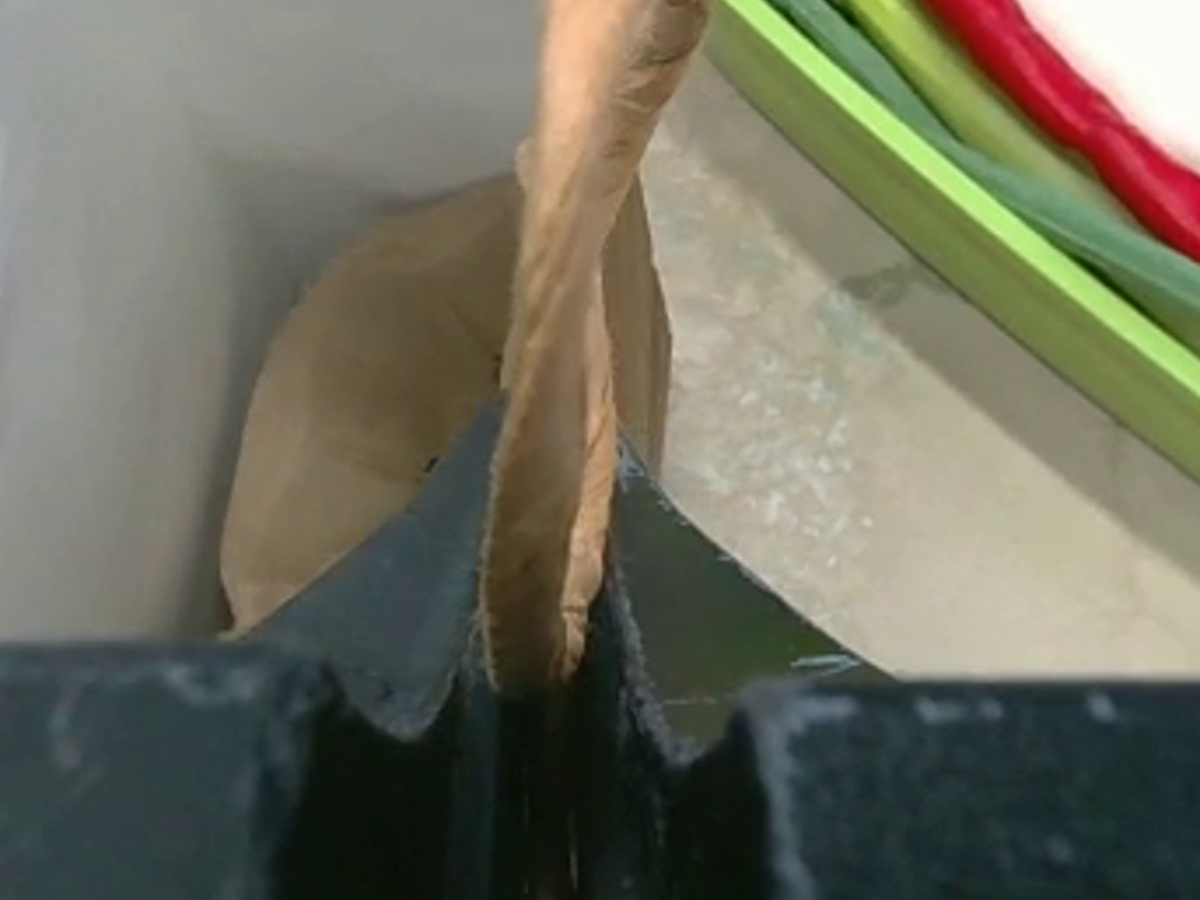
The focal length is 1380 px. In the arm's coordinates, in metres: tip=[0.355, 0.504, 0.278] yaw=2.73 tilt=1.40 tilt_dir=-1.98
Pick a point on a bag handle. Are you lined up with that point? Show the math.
Bag handle: pixel (537, 600)
Where the gripper would land, going straight down: (546, 794)
Error right in the image ~ 0.000 m
Error up in the image ~ -0.034 m (measured in the arm's xy plane; from this camera angle, the point appears above the landing spot)
Image right, in the arm's axes = (cos(yaw), sin(yaw)) = (cos(2.73), sin(2.73)) = (-0.916, 0.400)
Image up, in the arm's axes = (-sin(yaw), cos(yaw)) = (-0.400, -0.916)
Move = error right * image right + error up * image up = 0.000 * (-0.916, 0.400) + (-0.034) * (-0.400, -0.916) = (0.014, 0.031) m
Target = tip + move = (0.355, 0.504) + (0.014, 0.031) = (0.369, 0.535) m
Length of the move = sqrt(0.014**2 + 0.031**2) = 0.034 m
Lined up (within 0.02 m)? 0.034 >= 0.02, so no
